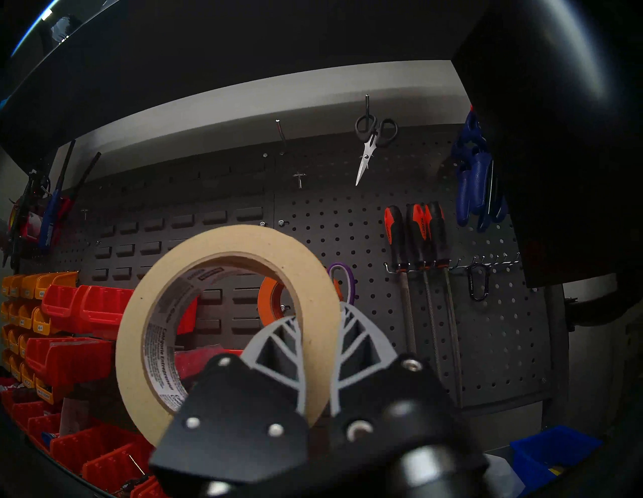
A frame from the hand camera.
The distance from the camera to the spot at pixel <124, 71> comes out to 45.0cm.
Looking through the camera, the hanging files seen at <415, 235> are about 37.6cm away.
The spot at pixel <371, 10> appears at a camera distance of 38.0cm.
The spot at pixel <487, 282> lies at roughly 35.2cm from the camera.
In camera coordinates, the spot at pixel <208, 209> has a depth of 47.5cm.
